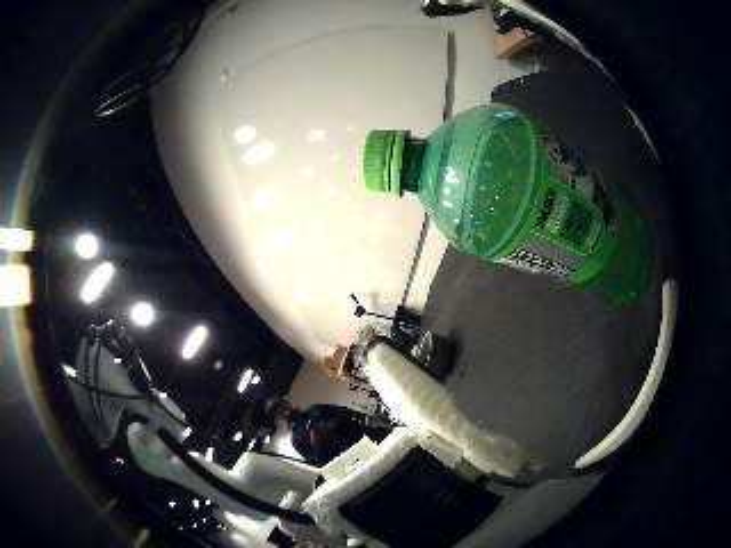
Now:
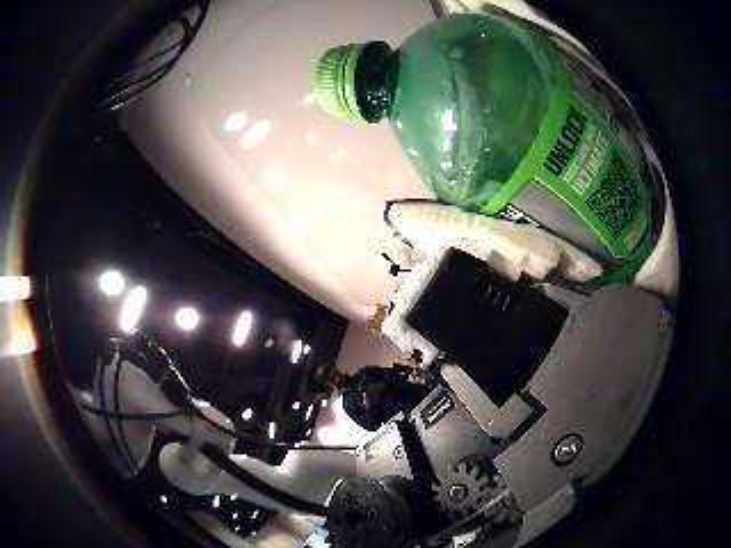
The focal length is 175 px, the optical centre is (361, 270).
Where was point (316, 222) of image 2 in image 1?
[293, 252]
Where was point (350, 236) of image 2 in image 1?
[322, 271]
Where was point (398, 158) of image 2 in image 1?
[382, 212]
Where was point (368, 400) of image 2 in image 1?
[317, 438]
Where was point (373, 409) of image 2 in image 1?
[321, 445]
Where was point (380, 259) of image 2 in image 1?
[347, 299]
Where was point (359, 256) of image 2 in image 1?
[326, 295]
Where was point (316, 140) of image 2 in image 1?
[313, 178]
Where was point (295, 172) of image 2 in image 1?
[286, 201]
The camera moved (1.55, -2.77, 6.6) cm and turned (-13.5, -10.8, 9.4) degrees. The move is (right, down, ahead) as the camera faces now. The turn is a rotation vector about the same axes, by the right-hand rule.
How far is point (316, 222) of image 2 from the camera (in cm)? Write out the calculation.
Match in image 1: (293, 252)
Lens distortion: small
With the camera's turn undone = (293, 252) rotated by (13.5, 10.8, -9.4) degrees = (321, 220)
Parallax in x = 321 − 316 = 5 px, too small to triangulate
Estimated depth ≈ 139.5 cm
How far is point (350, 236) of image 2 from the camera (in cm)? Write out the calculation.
Match in image 1: (322, 271)
Lens distortion: small
With the camera's turn undone = (322, 271) rotated by (13.5, 10.8, -9.4) degrees = (352, 233)
Parallax in y = 233 − 236 = -3 px, too small to triangulate
Estimated depth ≈ 142.5 cm
